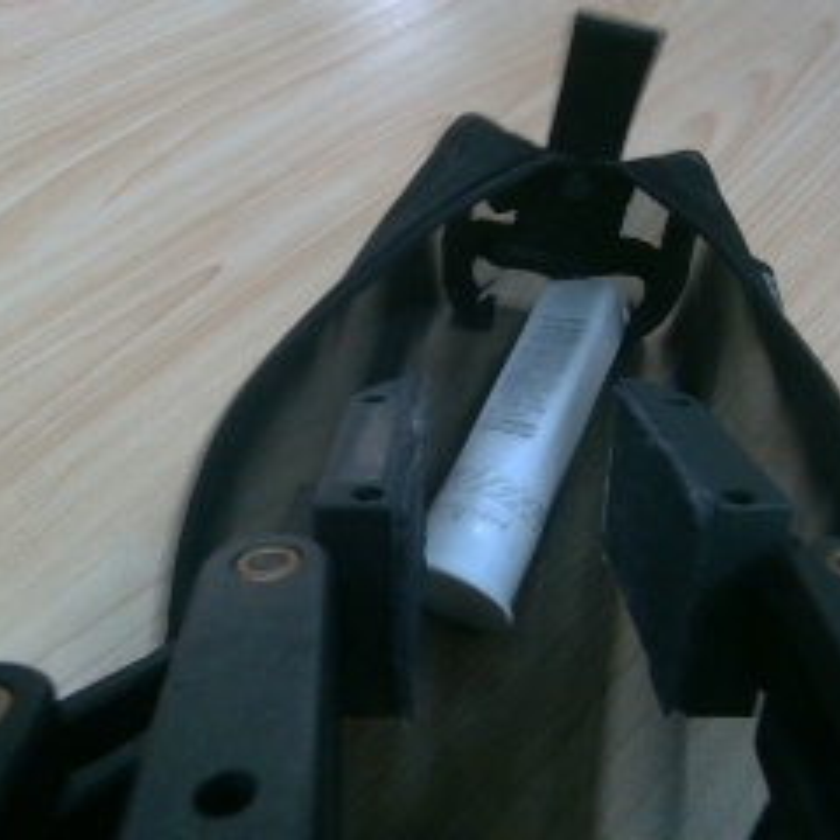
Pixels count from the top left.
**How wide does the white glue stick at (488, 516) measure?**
2 centimetres.

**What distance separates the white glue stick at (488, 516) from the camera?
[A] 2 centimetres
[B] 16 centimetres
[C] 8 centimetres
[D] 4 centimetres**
B

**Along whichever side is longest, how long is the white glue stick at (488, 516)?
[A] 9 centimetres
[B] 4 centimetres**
A

